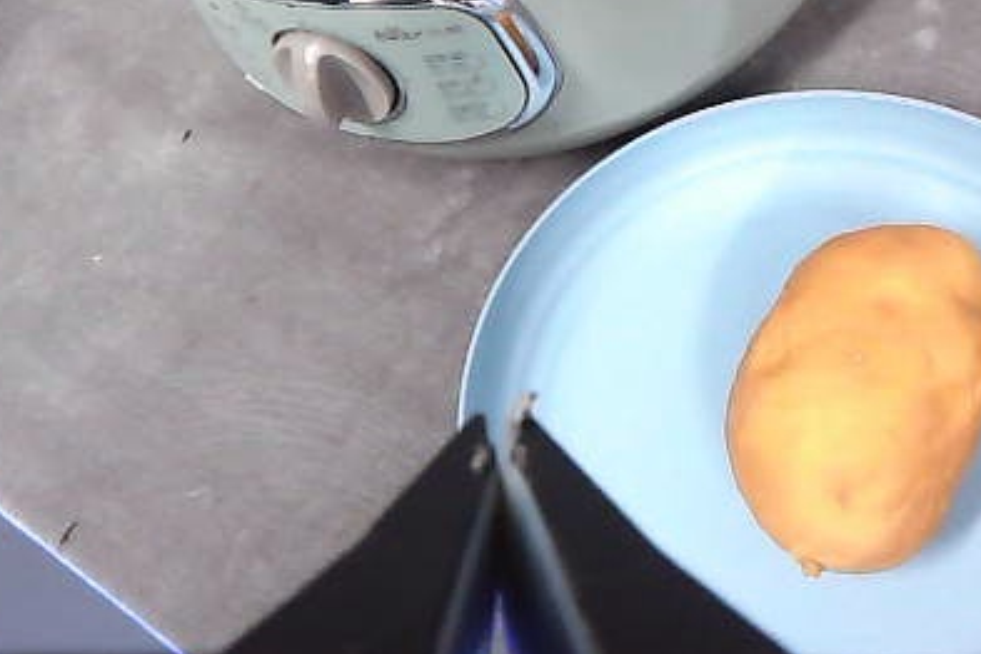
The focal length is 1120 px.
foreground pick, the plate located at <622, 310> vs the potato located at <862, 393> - the potato
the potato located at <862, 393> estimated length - 9 cm
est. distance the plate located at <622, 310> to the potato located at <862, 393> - 10 cm
